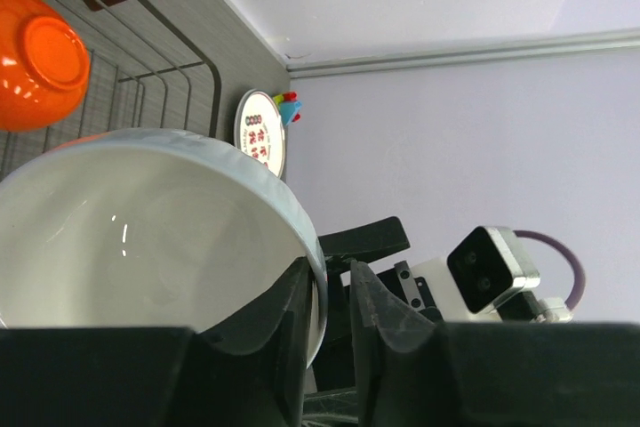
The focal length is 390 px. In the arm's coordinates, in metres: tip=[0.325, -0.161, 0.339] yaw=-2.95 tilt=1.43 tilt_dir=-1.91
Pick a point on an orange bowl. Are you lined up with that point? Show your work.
Orange bowl: at (23, 53)
Where the gripper would land, going straight down: (110, 263)
Offset right in the picture ≈ 0.038 m, ignoring height (the point only appears left of the landing spot because of the viewpoint)
Offset up in the picture ≈ 0.148 m
Picture right, in the arm's axes = (cos(yaw), sin(yaw)) = (cos(-2.95), sin(-2.95)) = (-0.982, -0.190)
Picture up, in the arm's axes = (-sin(yaw), cos(yaw)) = (0.190, -0.982)
Move = offset right · picture right + offset up · picture up = 0.038 · (-0.982, -0.190) + 0.148 · (0.190, -0.982) = (-0.009, -0.153) m
Goal = tip + move = (0.325, -0.161) + (-0.009, -0.153) = (0.316, -0.314) m
Length of the move = √((-0.009)² + (-0.153)²) = 0.153 m
Lined up (within 0.02 m)? 0.153 ≥ 0.02, so no
